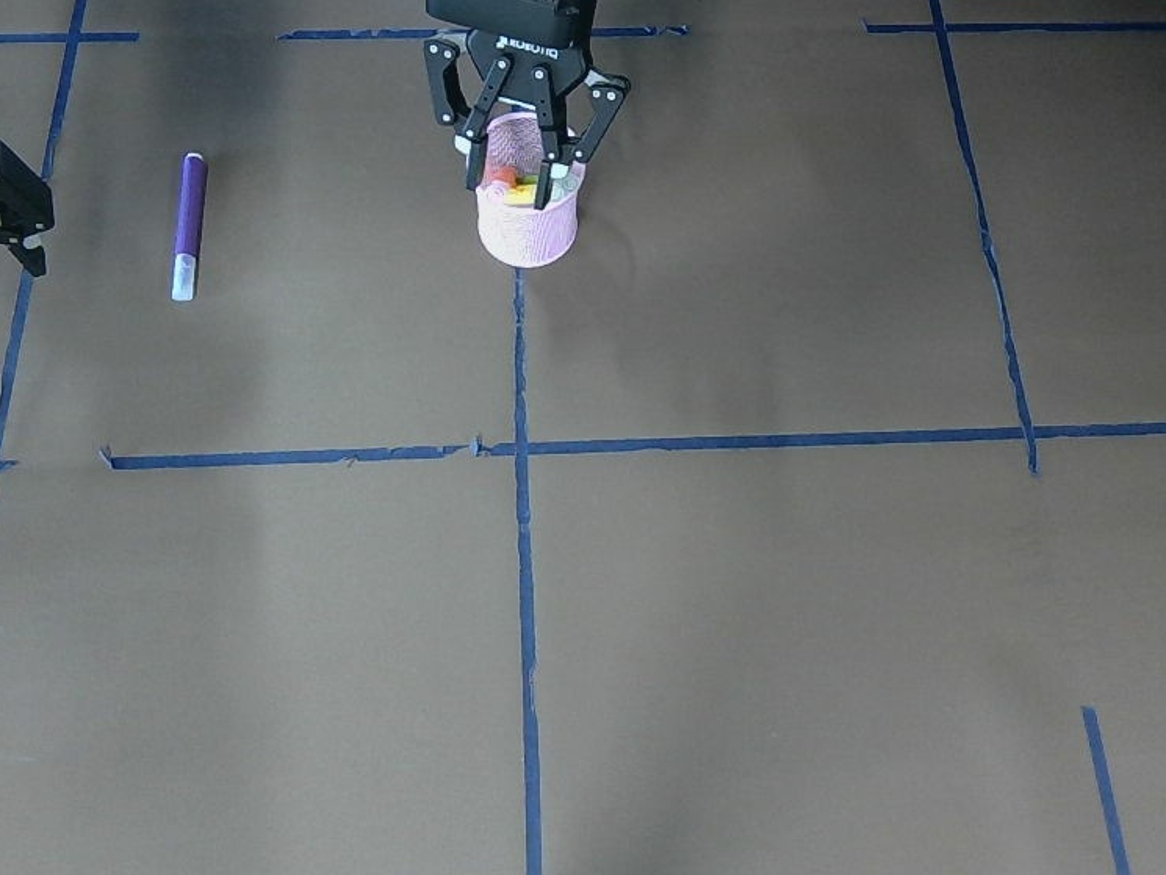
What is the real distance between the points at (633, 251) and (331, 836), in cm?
49.2
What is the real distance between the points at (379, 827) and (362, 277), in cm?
41.2
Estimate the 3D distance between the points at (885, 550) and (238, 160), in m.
0.620
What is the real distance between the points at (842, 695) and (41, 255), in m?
0.610
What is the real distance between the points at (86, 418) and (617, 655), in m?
0.443
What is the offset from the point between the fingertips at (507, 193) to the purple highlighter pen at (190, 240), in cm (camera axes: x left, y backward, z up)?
26.9, -11.5, -2.5
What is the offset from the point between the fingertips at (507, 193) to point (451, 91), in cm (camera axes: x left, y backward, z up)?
3.5, 3.7, 6.4
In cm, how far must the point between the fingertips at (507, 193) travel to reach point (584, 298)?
15.2
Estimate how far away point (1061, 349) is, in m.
0.890
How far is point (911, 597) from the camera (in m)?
0.805
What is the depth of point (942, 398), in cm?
87.1
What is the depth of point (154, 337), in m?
0.858
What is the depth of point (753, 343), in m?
0.880
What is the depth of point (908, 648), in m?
0.786
